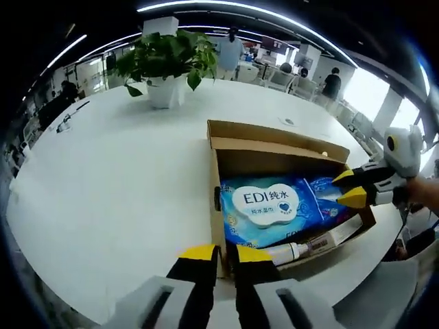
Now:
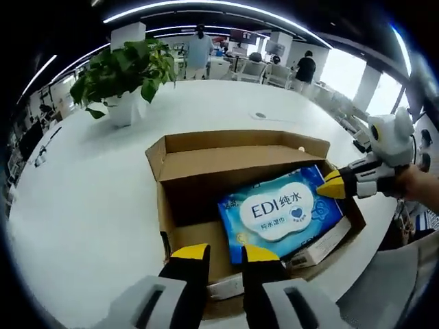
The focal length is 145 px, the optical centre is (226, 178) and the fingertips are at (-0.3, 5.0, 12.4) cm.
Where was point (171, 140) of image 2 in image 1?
[214, 124]
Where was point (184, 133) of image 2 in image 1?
[227, 122]
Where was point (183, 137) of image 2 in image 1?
[226, 124]
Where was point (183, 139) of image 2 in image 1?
[225, 126]
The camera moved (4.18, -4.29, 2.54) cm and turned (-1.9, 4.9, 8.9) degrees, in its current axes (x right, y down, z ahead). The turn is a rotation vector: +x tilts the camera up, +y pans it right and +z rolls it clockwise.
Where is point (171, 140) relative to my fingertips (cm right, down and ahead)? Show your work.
In image 1: (214, 124)
Lens distortion: too large to triangulate
Estimated depth ≈ 27.9 cm
Right of the camera ≈ -11.5 cm
Down from the camera ≈ -8.1 cm
Offset = (right, down, depth) − fingertips = (-11.5, -8.1, 27.9) − (-0.3, 5.0, 12.4) = (-11.2, -13.1, 15.5) cm
If I closed now, would that point be between the fingertips? no
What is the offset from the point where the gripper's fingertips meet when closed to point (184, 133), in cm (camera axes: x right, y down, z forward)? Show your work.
In image 1: (227, 122)
Lens distortion: too large to triangulate
Estimated depth ≈ 28.5 cm
Right of the camera ≈ -8.7 cm
Down from the camera ≈ -9.4 cm
Offset = (right, down, depth) − fingertips = (-8.7, -9.4, 28.5) − (-0.3, 5.0, 12.4) = (-8.4, -14.4, 16.1) cm
If I closed now, would that point be between the fingertips? no
